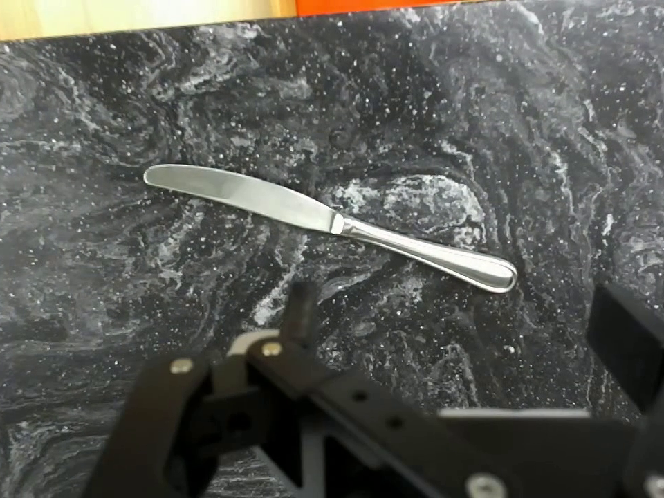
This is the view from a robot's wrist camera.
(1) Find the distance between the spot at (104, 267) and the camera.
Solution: 0.327 metres.
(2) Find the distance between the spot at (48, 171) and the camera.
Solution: 0.311 metres.
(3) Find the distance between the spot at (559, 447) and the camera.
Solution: 0.086 metres.
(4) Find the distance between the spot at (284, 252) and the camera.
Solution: 0.316 metres.
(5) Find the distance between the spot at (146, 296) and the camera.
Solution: 0.332 metres.
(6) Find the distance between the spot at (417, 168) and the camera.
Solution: 0.296 metres.
